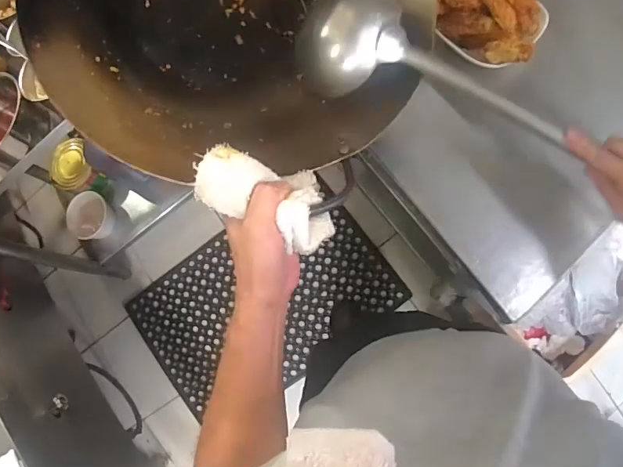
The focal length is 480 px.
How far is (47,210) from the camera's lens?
1.547 meters

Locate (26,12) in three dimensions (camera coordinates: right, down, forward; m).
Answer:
(-0.281, -0.212, 0.375)

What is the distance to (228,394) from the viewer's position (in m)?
0.416

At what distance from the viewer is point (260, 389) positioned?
16.44 inches

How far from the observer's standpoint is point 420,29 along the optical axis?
50.0 centimetres

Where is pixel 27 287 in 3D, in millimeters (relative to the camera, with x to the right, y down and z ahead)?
(-671, 143, 998)

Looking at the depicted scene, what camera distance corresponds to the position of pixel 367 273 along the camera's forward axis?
134.8 centimetres

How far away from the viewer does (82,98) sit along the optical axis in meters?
0.404

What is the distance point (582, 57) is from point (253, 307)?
1.802ft

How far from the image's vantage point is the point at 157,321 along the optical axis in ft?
4.599

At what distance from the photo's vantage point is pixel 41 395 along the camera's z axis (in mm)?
805

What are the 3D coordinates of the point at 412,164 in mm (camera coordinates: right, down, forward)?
(125, -83, 579)

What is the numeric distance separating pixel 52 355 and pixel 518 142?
3.271 ft

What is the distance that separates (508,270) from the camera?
0.547 metres
